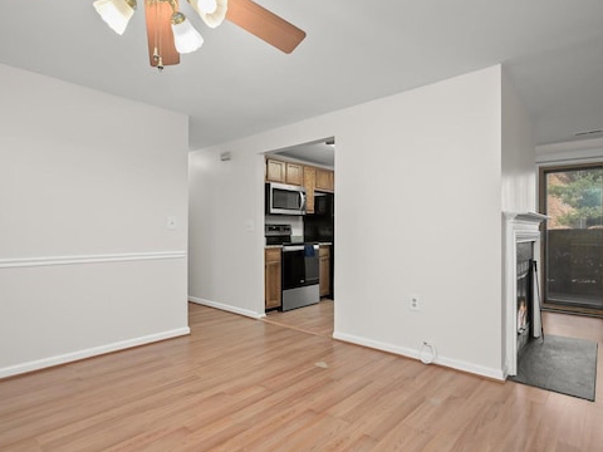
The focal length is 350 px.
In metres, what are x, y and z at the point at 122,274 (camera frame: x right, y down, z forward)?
(-1.71, 0.47, 3.32)

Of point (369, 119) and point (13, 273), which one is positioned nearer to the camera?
point (13, 273)

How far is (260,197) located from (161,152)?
1.31 meters

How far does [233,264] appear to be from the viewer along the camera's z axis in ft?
15.6

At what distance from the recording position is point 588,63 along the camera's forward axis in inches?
104

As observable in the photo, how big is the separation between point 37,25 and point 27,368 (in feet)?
8.15

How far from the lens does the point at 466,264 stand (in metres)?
2.76

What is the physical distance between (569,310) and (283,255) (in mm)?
4136

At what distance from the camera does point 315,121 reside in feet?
12.7

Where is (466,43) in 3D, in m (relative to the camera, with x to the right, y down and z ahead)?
(1.11, -1.23, 2.35)

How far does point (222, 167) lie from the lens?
4977 mm

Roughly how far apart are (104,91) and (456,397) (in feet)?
12.5

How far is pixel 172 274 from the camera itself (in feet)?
12.2

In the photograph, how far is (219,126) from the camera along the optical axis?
4210mm

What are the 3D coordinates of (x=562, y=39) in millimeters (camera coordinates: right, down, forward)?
(1723, -1230, 2301)

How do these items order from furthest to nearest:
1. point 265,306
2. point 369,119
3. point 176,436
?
point 265,306, point 369,119, point 176,436

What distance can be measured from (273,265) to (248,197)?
0.98 meters

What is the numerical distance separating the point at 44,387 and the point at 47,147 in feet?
6.17

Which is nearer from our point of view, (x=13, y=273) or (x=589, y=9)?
(x=589, y=9)

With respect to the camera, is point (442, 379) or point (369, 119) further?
point (369, 119)

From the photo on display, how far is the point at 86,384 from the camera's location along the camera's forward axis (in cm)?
254

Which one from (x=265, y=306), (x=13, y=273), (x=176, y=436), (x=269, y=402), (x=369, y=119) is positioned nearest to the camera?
(x=176, y=436)

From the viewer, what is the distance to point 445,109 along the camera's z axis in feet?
9.53
